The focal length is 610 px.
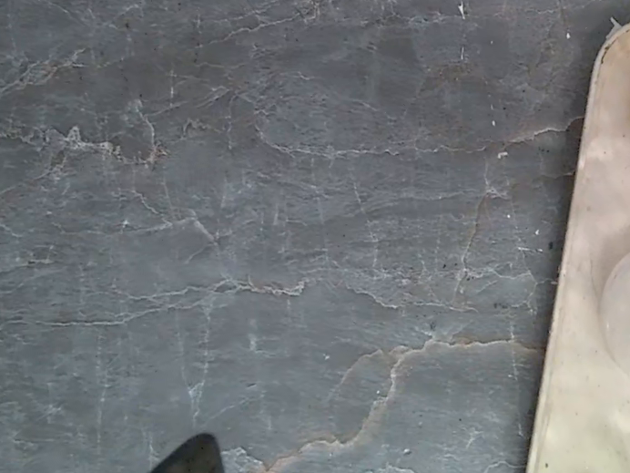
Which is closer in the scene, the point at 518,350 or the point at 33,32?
the point at 518,350

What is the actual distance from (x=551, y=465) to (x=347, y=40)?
19.7 cm

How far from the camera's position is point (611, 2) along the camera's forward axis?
26.6 centimetres

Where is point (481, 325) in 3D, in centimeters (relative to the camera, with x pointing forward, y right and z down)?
(26.9, 7.2, 3.7)

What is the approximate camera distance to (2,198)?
303mm

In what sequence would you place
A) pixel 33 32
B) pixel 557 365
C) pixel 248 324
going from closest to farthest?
pixel 557 365
pixel 248 324
pixel 33 32

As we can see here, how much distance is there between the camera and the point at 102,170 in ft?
0.98

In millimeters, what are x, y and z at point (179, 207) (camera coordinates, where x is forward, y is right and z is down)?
(292, -51, -14)

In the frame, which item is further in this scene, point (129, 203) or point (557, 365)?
point (129, 203)

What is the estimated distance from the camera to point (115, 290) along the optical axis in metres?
0.29

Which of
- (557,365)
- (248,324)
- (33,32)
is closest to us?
(557,365)

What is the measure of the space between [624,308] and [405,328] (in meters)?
0.09

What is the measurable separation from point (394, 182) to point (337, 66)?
2.22 inches

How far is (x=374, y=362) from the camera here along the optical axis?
275 mm

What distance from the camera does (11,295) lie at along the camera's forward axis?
30.0 centimetres

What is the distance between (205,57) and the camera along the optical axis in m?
0.29

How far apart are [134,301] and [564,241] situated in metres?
0.18

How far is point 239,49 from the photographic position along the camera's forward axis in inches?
11.53

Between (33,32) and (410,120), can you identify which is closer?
(410,120)

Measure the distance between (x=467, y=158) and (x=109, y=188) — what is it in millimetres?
149

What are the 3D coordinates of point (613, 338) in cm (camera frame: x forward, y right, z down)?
(24.2, 12.2, 4.2)

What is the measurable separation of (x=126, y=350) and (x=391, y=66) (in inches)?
5.98

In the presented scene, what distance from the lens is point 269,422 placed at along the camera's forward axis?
0.28 m
